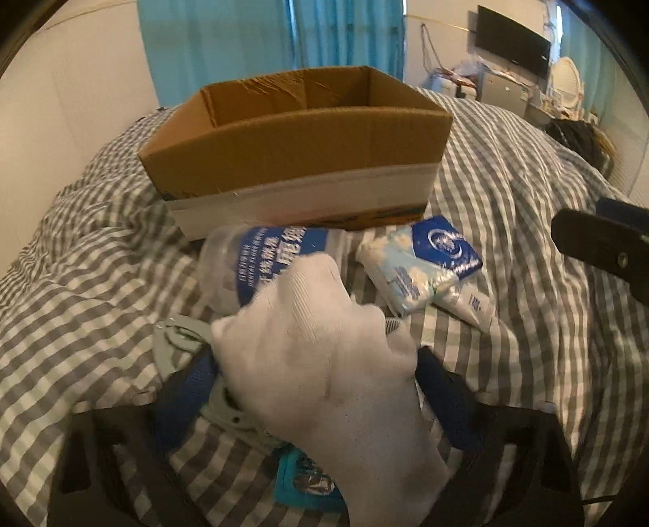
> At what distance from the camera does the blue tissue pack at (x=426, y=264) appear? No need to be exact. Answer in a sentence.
Looking through the camera, the blue tissue pack at (x=426, y=264) is about 143mm away.
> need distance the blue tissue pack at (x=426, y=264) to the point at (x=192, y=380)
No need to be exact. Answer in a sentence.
Between the blue tissue pack at (x=426, y=264) and the point at (x=192, y=380), the distance is 139mm.
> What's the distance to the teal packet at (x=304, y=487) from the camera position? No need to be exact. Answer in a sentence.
The camera is separated from the teal packet at (x=304, y=487) by 96mm.
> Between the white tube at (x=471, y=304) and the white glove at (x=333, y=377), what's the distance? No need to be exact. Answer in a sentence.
From the white tube at (x=471, y=304) to the white glove at (x=333, y=377) it is 128mm.
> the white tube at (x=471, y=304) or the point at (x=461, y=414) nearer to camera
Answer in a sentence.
Comparing the white tube at (x=471, y=304) with the point at (x=461, y=414), the nearer to the camera is the point at (x=461, y=414).
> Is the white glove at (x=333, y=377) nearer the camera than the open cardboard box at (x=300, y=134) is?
yes
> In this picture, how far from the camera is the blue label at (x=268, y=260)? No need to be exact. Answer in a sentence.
The blue label at (x=268, y=260) lies at roughly 135mm from the camera.
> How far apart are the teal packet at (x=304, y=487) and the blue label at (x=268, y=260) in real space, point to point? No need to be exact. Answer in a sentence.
Between the teal packet at (x=304, y=487) and the blue label at (x=268, y=260), the distance is 126mm.
